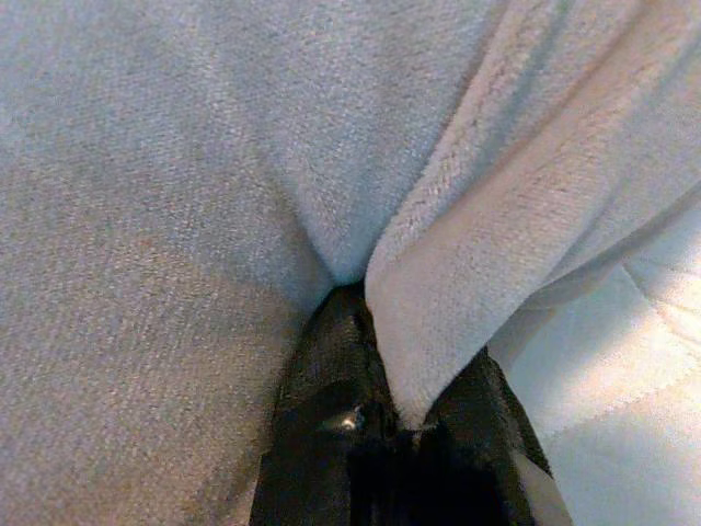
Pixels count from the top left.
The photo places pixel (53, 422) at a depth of 6.0 cm.
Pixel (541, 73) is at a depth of 6.1 cm.
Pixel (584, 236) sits 6.8 cm from the camera.
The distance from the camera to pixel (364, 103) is 6.2 cm.
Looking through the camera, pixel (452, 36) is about 5.9 cm away.
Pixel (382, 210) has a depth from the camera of 7.1 cm.
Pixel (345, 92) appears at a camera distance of 6.1 cm.
